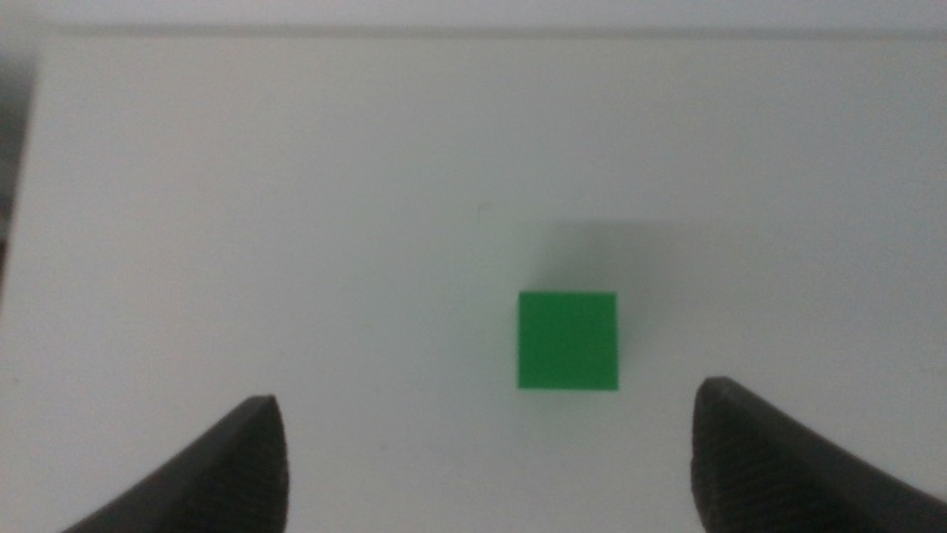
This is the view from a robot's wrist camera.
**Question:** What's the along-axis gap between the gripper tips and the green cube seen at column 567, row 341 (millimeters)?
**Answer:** Something like 195mm.

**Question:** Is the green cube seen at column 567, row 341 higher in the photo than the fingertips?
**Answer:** Yes.

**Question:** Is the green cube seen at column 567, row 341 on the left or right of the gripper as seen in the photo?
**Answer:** right

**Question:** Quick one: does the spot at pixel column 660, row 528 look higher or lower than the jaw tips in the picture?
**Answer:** The spot at pixel column 660, row 528 is lower in the picture.

